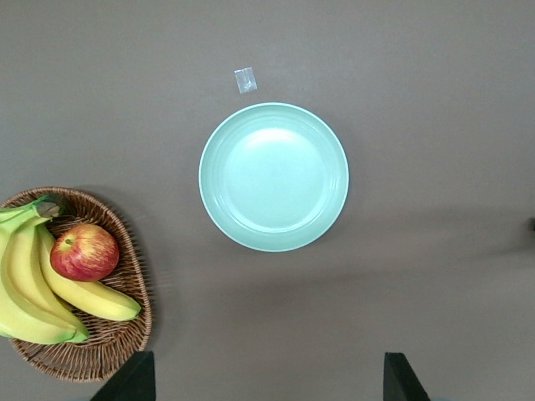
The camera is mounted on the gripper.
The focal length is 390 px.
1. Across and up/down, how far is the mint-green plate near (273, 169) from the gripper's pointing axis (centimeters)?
Left: 2.0 centimeters and up: 9.1 centimeters.
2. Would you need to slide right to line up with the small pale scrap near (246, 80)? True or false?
False.
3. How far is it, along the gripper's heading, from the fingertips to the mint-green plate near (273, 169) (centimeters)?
37.5 centimeters.
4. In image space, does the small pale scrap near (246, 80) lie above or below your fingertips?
Above.
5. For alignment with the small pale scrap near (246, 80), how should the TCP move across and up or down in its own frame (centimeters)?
Left: 5.5 centimeters and up: 20.9 centimeters.
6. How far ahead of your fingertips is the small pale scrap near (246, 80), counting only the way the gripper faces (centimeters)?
37.1 centimeters.
